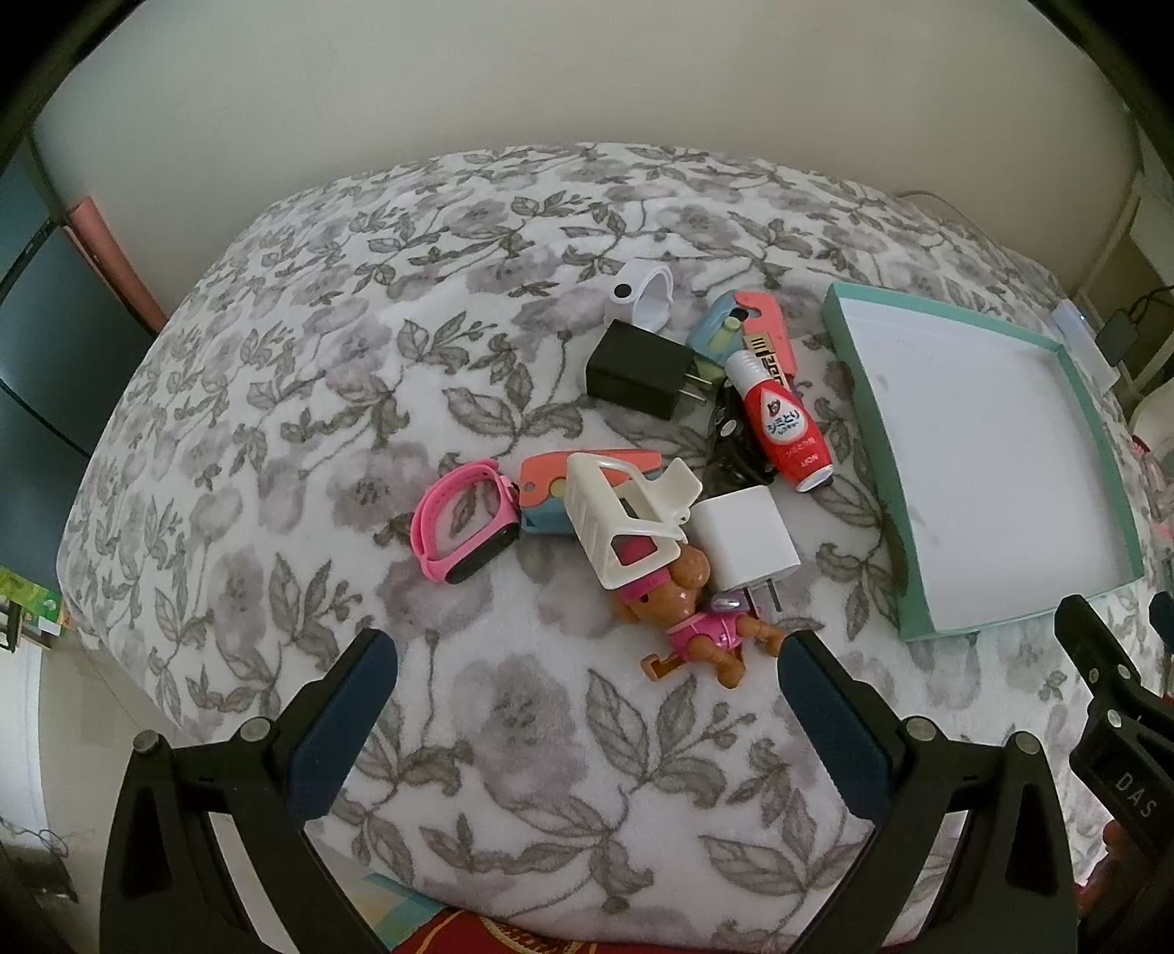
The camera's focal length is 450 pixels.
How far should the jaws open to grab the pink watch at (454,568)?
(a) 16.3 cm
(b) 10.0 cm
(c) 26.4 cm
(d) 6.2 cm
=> (d) 6.2 cm
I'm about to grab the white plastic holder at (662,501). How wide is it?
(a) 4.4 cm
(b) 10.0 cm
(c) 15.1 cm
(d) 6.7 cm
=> (a) 4.4 cm
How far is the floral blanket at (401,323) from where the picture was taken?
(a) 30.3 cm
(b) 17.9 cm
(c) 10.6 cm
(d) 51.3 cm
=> (a) 30.3 cm
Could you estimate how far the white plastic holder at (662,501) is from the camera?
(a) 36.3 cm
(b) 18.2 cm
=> (b) 18.2 cm
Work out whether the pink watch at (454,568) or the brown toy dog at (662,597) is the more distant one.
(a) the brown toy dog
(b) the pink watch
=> (b) the pink watch
